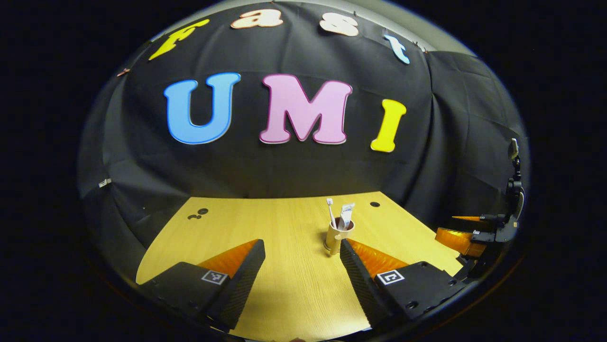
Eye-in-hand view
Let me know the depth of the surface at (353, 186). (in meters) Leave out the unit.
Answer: 0.713
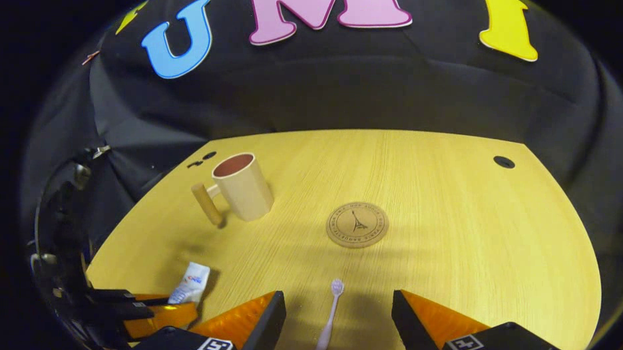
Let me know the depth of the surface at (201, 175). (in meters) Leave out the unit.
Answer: 0.531
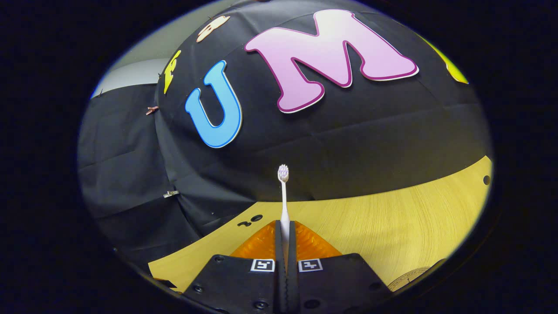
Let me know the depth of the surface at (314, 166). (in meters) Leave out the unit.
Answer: 0.383
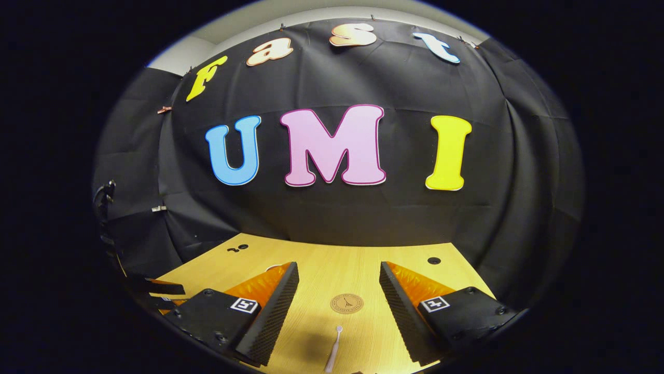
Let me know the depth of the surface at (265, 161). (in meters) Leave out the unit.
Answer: 0.601
